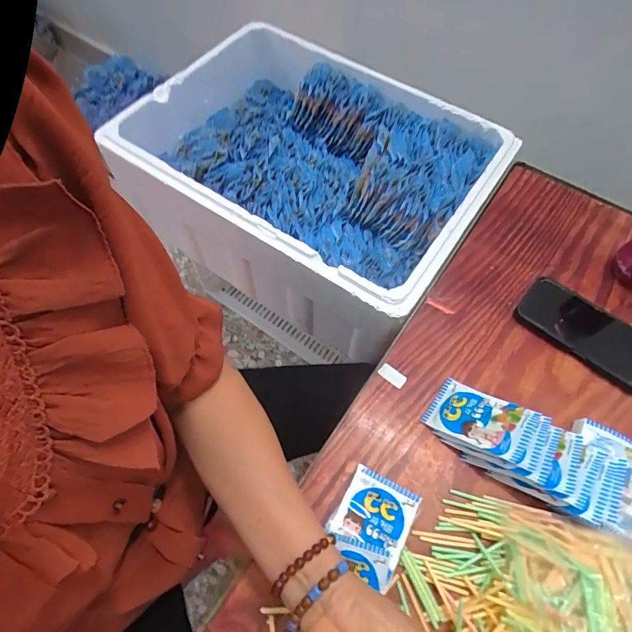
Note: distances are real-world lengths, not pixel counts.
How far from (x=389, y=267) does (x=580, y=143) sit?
0.347 m

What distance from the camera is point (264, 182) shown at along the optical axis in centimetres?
76.9

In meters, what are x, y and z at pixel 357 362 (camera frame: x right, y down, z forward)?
(0.070, 0.078, 0.686)

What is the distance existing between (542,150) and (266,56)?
1.831 ft

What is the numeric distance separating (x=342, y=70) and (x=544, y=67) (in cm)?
40.7

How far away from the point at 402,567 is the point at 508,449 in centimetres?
15.5

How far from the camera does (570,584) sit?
0.369 meters

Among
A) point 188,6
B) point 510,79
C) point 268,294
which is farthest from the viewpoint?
point 188,6

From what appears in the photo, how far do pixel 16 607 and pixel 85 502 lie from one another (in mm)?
62

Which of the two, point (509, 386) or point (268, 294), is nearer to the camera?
point (509, 386)

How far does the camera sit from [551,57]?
15.90 inches

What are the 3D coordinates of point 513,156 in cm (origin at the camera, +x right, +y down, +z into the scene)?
(32.6, -26.3, 67.5)

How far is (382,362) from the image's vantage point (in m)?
0.498

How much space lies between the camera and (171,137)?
788 millimetres

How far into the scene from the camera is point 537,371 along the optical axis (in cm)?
50.4

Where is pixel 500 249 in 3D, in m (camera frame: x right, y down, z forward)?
(0.263, -0.096, 0.585)

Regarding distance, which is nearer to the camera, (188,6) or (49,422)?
(49,422)

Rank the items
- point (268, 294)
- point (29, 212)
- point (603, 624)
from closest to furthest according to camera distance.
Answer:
point (29, 212)
point (603, 624)
point (268, 294)

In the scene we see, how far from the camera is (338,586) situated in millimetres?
306

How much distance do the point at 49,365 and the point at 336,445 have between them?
1.032ft

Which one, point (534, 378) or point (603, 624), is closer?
point (603, 624)

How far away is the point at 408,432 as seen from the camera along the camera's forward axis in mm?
462

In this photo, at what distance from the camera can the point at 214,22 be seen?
804 mm
